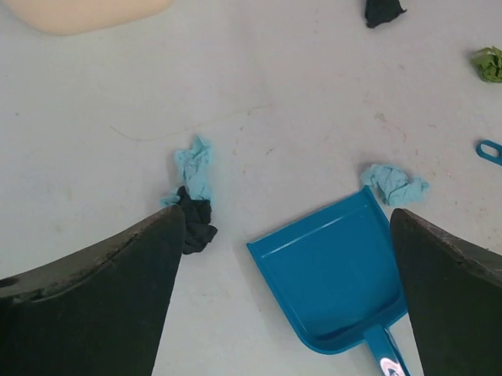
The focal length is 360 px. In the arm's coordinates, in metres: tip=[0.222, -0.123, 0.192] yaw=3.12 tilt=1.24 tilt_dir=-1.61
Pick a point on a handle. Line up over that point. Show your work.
Handle: pixel (377, 335)
Going straight down, the gripper lands at: (275, 268)
Error right in the image ≈ 0.082 m
Error up in the image ≈ -0.055 m
Image right, in the arm's axes = (cos(yaw), sin(yaw)) = (cos(3.12), sin(3.12)) = (-1.000, 0.022)
Image up, in the arm's axes = (-sin(yaw), cos(yaw)) = (-0.022, -1.000)
Move = error right × image right + error up × image up = 0.082 × (-1.000, 0.022) + (-0.055) × (-0.022, -1.000) = (-0.081, 0.057) m
Goal = tip + move = (0.222, -0.123) + (-0.081, 0.057) = (0.141, -0.066) m
Length of the move = √((-0.081)² + 0.057²) = 0.099 m
Lined up to begin with (within 0.02 m)? 0.099 ≥ 0.02, so no
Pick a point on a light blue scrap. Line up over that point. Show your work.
Light blue scrap: pixel (385, 177)
Going straight down, the gripper lands at: (275, 268)
Error right in the image ≈ 0.100 m
Error up in the image ≈ 0.080 m
Image right, in the arm's axes = (cos(yaw), sin(yaw)) = (cos(3.12), sin(3.12)) = (-1.000, 0.022)
Image up, in the arm's axes = (-sin(yaw), cos(yaw)) = (-0.022, -1.000)
Move = error right × image right + error up × image up = 0.100 × (-1.000, 0.022) + 0.080 × (-0.022, -1.000) = (-0.102, -0.078) m
Goal = tip + move = (0.222, -0.123) + (-0.102, -0.078) = (0.120, -0.201) m
Length of the move = √((-0.102)² + (-0.078)²) = 0.128 m
Lined up to begin with (within 0.02 m)? 0.128 ≥ 0.02, so no
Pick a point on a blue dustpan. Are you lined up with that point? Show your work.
Blue dustpan: pixel (325, 261)
Going straight down, the gripper lands at: (275, 268)
Error right in the image ≈ 0.045 m
Error up in the image ≈ 0.006 m
Image right, in the arm's axes = (cos(yaw), sin(yaw)) = (cos(3.12), sin(3.12)) = (-1.000, 0.022)
Image up, in the arm's axes = (-sin(yaw), cos(yaw)) = (-0.022, -1.000)
Move = error right × image right + error up × image up = 0.045 × (-1.000, 0.022) + 0.006 × (-0.022, -1.000) = (-0.045, -0.005) m
Goal = tip + move = (0.222, -0.123) + (-0.045, -0.005) = (0.177, -0.128) m
Length of the move = √((-0.045)² + (-0.005)²) = 0.045 m
Lined up (within 0.02 m)? 0.045 ≥ 0.02, so no
